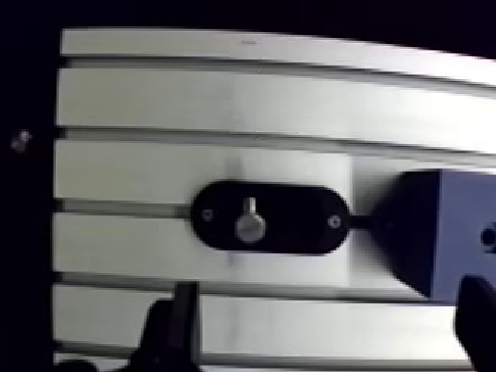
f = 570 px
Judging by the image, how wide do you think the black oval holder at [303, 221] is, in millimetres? about 44 millimetres
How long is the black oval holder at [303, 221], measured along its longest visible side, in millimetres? about 108 millimetres
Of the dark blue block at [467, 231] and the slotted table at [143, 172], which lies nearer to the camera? the dark blue block
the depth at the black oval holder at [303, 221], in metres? about 0.361 metres
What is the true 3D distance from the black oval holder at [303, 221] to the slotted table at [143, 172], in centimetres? about 11.0 centimetres
